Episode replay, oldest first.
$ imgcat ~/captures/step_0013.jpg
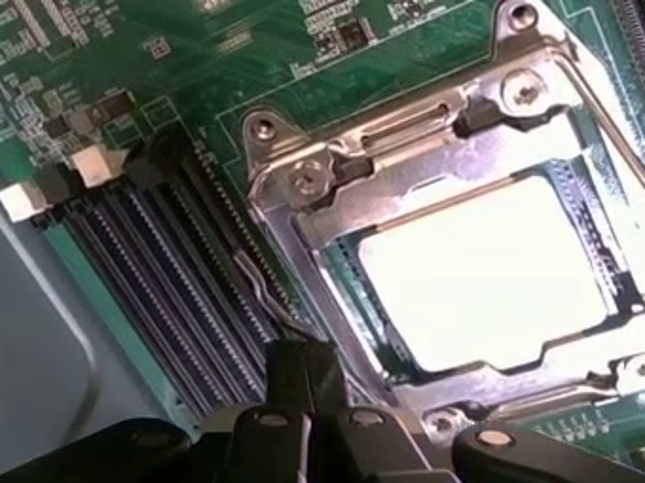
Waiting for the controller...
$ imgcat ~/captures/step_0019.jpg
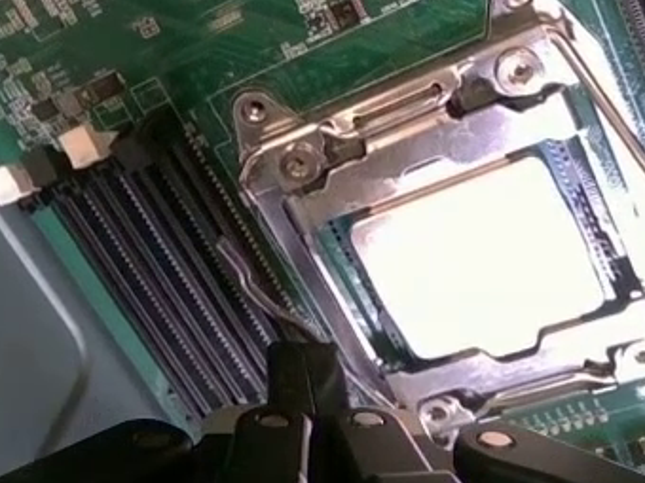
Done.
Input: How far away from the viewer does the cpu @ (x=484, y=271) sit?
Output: about 15.4 cm
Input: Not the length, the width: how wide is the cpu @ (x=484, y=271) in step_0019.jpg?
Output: about 4.3 cm
